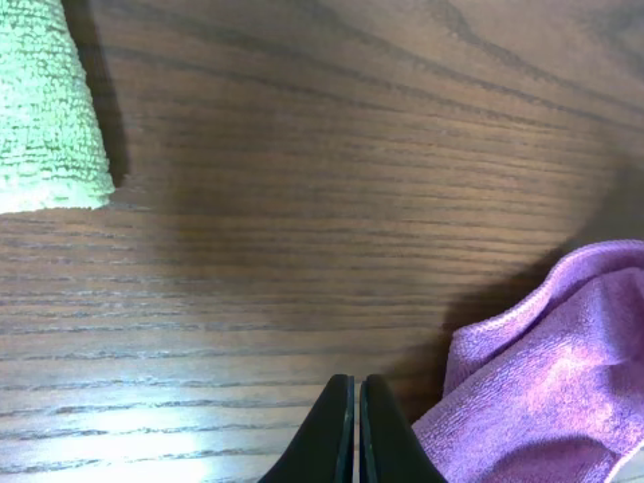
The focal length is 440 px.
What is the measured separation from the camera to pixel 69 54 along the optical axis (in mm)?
143

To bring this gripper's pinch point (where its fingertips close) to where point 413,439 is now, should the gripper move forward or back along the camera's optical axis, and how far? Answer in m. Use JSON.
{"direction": "back", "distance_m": 0.031}

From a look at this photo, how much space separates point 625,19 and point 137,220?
0.277 m

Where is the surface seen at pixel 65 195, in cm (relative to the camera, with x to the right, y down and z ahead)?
(-8.2, -1.5, 14.5)

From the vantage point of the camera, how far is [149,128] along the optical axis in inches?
6.76

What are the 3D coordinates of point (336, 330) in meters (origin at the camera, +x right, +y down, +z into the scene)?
(0.006, 0.039, 0.189)

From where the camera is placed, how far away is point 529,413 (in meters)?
0.175

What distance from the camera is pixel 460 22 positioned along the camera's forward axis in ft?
0.677

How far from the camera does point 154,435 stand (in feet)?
0.558

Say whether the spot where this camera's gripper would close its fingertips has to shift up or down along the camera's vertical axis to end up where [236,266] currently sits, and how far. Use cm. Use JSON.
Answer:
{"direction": "up", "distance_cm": 2.4}

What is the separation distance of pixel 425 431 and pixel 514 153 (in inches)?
5.48

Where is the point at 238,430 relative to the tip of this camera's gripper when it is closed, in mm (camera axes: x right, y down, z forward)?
(-40, 42, 83)

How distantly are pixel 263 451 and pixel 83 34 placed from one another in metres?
0.175

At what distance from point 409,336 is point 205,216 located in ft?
0.338

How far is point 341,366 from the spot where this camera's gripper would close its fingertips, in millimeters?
96

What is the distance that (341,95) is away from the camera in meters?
0.191

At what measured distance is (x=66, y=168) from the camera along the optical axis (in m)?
0.141

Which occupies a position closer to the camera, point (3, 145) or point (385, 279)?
point (3, 145)

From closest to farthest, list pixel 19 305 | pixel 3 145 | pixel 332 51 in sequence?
pixel 3 145
pixel 19 305
pixel 332 51

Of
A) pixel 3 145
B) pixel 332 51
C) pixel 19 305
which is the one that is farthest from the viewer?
pixel 332 51

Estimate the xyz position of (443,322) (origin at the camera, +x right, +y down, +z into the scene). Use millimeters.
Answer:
(57, 38, 201)

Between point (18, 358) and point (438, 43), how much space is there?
0.215 m

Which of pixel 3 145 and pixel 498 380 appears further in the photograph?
pixel 498 380

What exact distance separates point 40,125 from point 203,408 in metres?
0.114

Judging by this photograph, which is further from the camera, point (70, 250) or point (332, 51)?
point (332, 51)

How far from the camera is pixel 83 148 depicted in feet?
0.470

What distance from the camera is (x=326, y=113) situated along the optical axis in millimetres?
189
